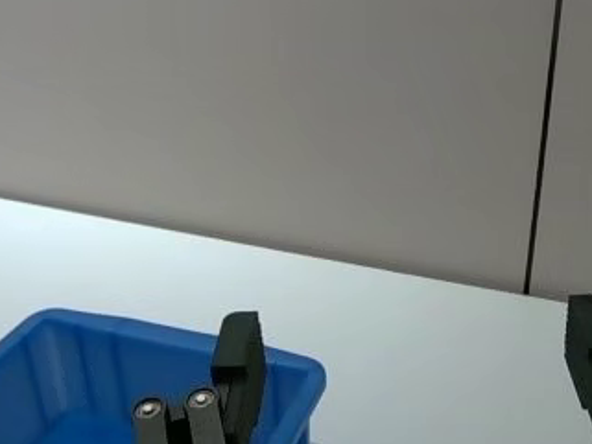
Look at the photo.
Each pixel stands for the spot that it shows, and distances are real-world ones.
the spot at pixel (x=587, y=24) distance from the spot at pixel (x=24, y=328) = 39.5 centimeters
the spot at pixel (x=423, y=408) camera distance = 46.6 centimeters
the spot at pixel (x=37, y=231) or the spot at pixel (x=24, y=328) in front = The spot at pixel (x=24, y=328)
the spot at pixel (x=120, y=85) or the spot at pixel (x=587, y=24) farther away = The spot at pixel (x=120, y=85)
Euclidean the spot at pixel (x=37, y=231)–the spot at pixel (x=340, y=273) = 27.8 centimeters
